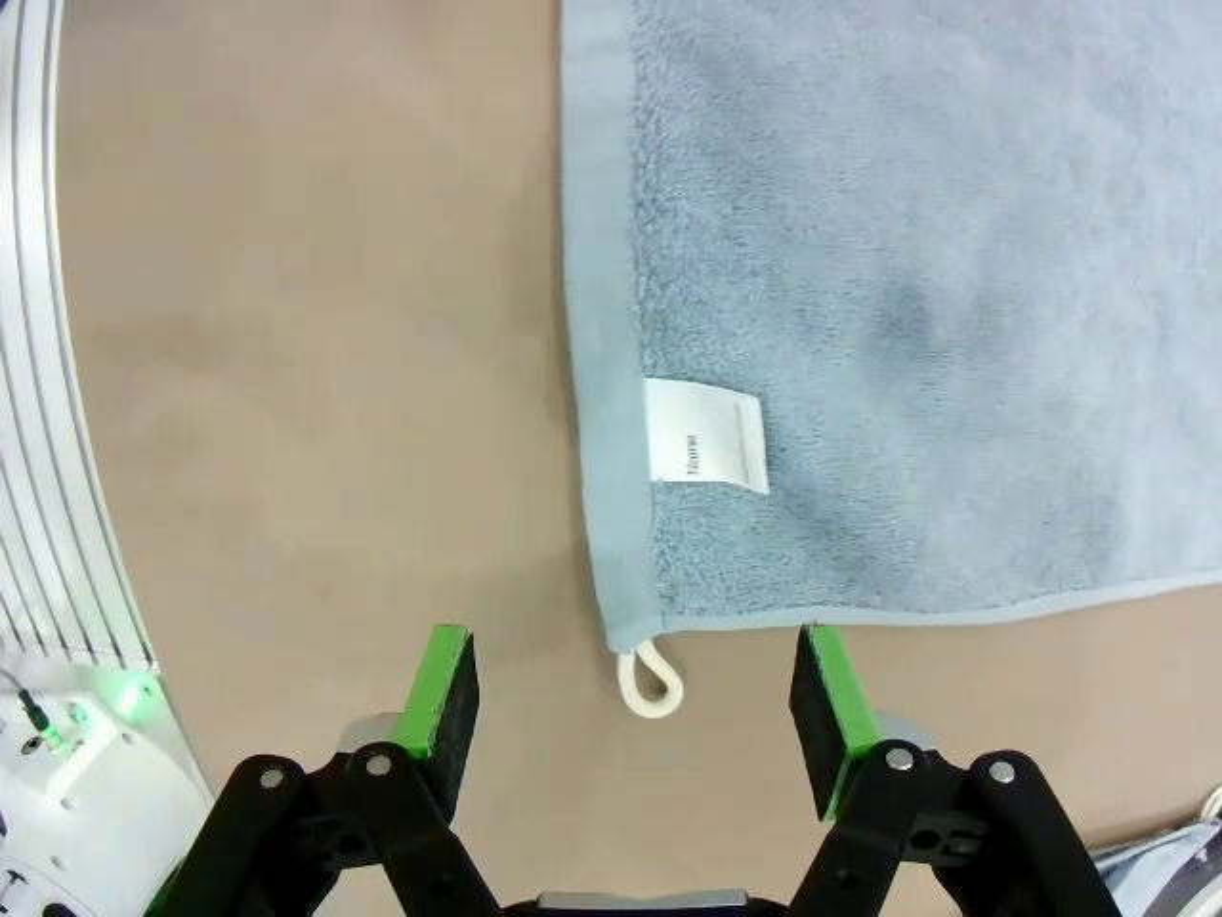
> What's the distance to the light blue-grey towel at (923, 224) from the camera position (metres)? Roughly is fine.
~0.17 m
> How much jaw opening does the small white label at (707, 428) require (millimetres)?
~32 mm
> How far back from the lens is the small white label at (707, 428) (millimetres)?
~188 mm
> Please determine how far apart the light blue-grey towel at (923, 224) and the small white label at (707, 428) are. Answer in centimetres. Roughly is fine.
~8 cm
